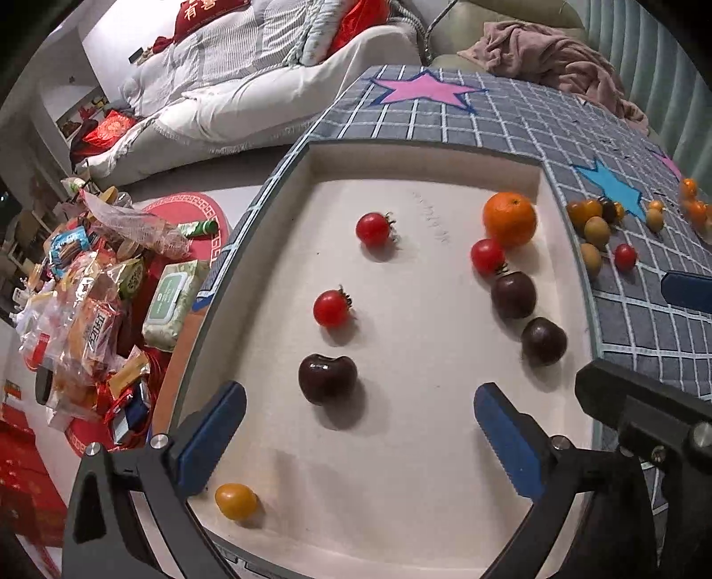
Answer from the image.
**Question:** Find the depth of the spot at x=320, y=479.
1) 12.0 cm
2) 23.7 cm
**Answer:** 1

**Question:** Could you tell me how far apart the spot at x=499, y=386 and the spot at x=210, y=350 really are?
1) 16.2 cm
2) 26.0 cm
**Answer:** 1

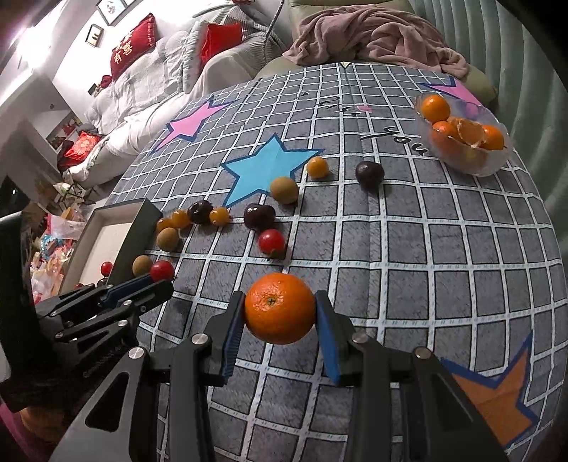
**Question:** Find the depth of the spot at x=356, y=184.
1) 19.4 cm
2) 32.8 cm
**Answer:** 1

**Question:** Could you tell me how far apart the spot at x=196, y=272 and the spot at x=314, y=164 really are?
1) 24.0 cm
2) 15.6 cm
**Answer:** 2

